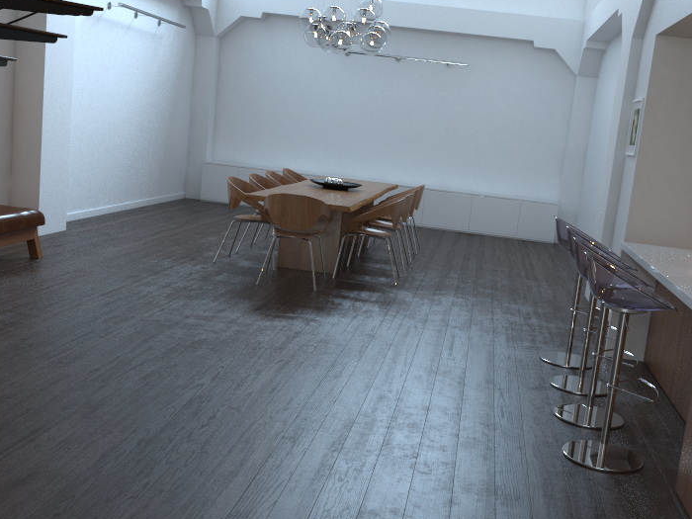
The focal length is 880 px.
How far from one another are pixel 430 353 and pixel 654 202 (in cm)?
280

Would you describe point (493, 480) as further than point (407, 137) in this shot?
No

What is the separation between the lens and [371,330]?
6.49 meters

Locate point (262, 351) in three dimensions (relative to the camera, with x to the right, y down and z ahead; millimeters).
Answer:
(-531, 588, 5640)

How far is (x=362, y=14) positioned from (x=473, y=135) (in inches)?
223

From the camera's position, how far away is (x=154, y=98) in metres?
12.6

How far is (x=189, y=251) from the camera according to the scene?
9.17 m

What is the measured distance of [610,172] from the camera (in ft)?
26.9

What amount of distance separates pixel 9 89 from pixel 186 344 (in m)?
4.55

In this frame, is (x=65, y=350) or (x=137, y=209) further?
(x=137, y=209)

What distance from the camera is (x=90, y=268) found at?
7.78m

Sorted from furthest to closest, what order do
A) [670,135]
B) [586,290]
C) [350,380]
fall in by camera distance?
[586,290] > [670,135] > [350,380]

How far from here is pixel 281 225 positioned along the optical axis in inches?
305

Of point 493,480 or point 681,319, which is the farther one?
point 681,319

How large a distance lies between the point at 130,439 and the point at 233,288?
3.60 m

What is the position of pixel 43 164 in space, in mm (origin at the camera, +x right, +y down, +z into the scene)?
(-3044, -953, 9098)

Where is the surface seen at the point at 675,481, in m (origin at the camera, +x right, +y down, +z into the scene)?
(1.56, 1.05, 4.04)

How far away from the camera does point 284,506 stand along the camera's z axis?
11.3 feet

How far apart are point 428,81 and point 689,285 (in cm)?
968

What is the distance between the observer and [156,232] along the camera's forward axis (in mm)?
10231

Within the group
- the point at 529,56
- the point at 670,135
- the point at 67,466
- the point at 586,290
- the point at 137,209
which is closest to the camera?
the point at 67,466

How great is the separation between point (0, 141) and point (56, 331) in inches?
153

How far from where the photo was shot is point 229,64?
1418cm
